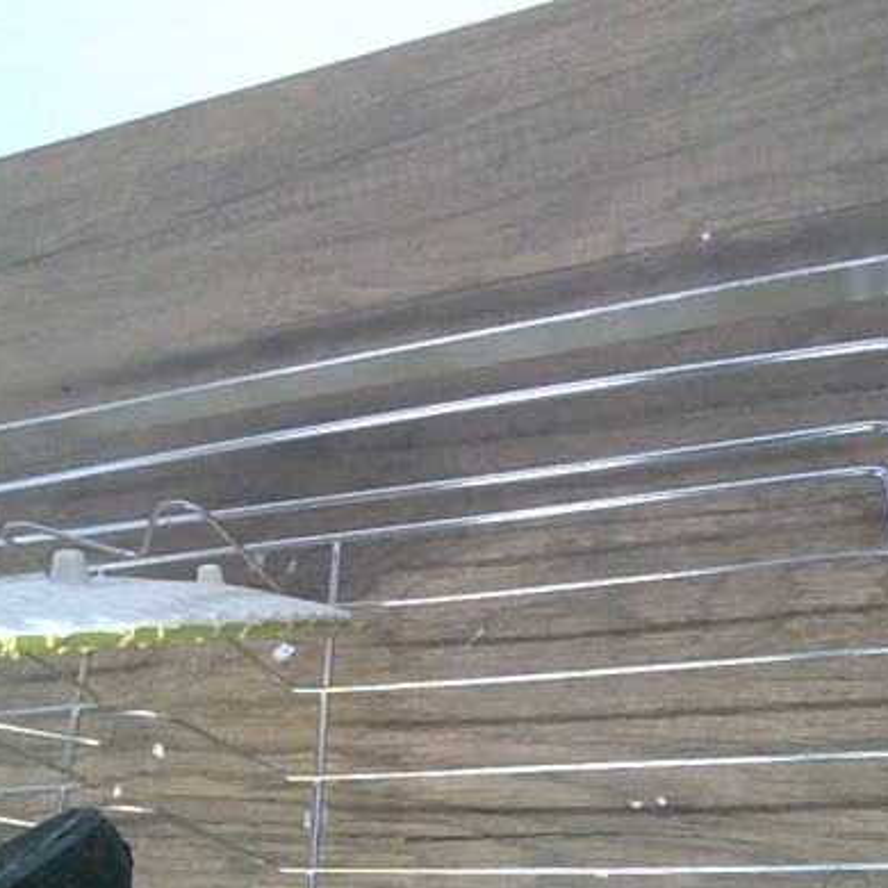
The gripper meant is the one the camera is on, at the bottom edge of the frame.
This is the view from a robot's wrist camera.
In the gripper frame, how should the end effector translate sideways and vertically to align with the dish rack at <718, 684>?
5.9 cm right, 9.6 cm down.
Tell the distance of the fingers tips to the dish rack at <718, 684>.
21.1 cm.
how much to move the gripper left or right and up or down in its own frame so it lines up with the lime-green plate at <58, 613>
10.6 cm left, 2.3 cm down.
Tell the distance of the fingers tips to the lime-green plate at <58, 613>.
14.4 cm.
